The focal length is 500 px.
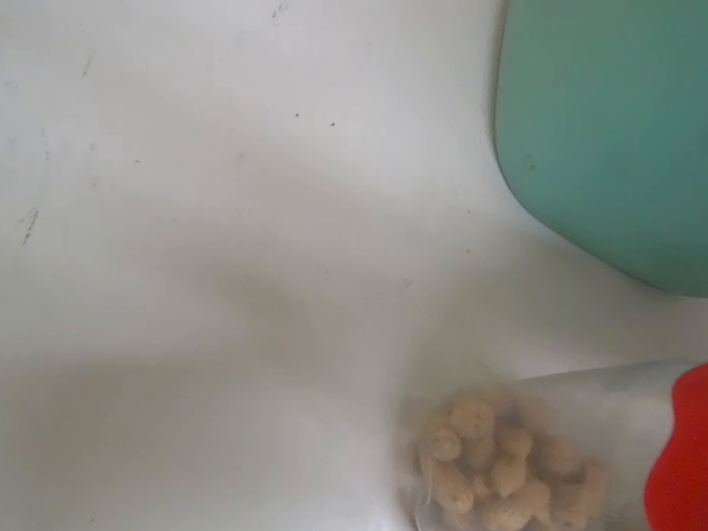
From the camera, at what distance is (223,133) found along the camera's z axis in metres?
0.19

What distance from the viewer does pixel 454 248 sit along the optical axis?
0.23 metres

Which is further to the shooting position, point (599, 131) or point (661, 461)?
point (599, 131)

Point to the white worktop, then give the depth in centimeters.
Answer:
(8,182), 15.5 centimeters

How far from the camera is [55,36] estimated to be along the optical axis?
0.18 meters

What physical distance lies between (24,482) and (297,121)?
0.501 feet

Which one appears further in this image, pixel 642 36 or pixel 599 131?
pixel 599 131

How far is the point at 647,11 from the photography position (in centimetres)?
18.0

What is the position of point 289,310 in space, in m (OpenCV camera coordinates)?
(-0.024, 0.017, 0.184)

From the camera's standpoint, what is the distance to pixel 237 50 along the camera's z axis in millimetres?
207

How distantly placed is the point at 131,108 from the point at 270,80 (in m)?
0.06

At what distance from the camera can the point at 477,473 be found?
15.3 cm

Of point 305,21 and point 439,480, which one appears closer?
point 439,480

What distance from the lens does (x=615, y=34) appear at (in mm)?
192

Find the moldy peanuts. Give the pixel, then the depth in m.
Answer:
(503, 482), 0.143 m

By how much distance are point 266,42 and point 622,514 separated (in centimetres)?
19.8

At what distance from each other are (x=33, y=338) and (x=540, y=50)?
22.2cm

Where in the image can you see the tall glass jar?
[606,391]

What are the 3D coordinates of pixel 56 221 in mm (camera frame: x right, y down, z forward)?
(-95, -13, 158)

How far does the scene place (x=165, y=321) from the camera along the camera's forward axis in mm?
164
